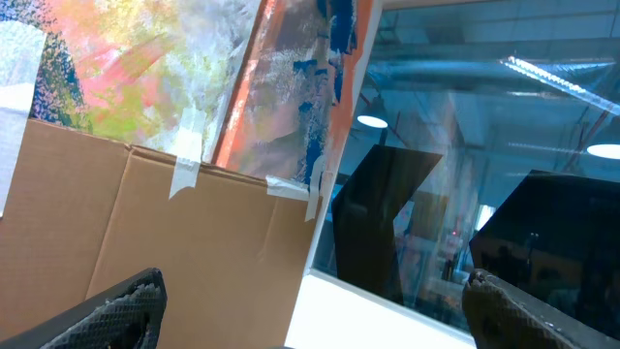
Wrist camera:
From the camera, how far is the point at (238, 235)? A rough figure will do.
Roughly 28 inches.

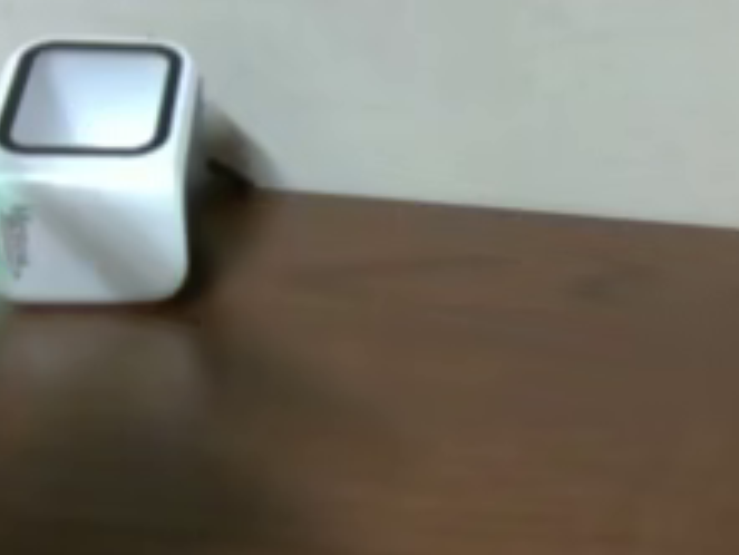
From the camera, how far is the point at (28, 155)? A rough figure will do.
Roughly 20 inches.

